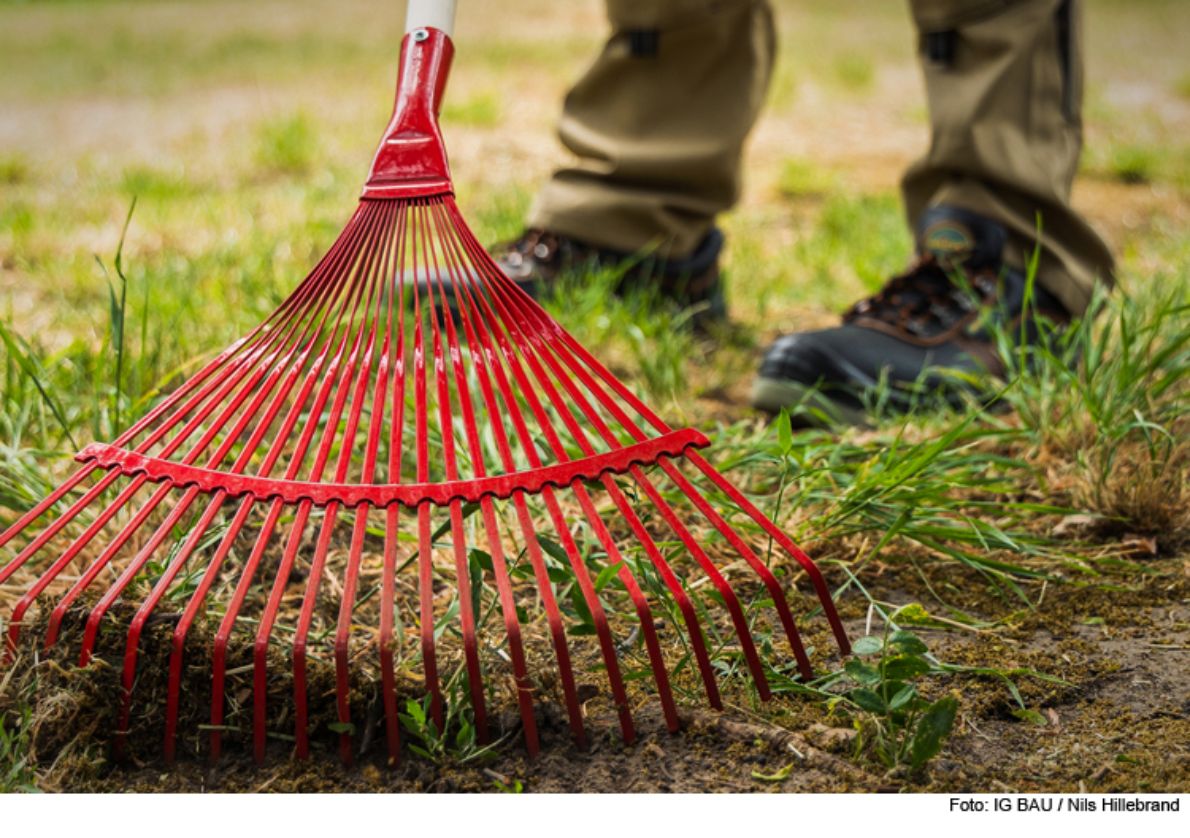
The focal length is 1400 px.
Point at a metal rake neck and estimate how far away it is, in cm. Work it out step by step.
Position in the image: (414, 124)
Endpoints: (402, 197), (432, 29)
Apparent span = √((432 - 402)² + (197 - 29)²) = 171 px
Actual span ≈ 10.3 cm
Depth = focal length × actual span / apparent span = 1400 × 10.3 / 171 = 84.3 cm
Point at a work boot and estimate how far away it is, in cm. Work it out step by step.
Position in the image: (914, 330)
Endpoints: (765, 410), (1022, 273)
Apparent span = √((1022 - 765)² + (410 - 273)²) = 291 px
Actual span ≈ 22.8 cm
Depth = focal length × actual span / apparent span = 1400 × 22.8 / 291 = 109.7 cm
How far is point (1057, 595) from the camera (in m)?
0.817
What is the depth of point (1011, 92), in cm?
110.8
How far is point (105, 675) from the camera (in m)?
0.702
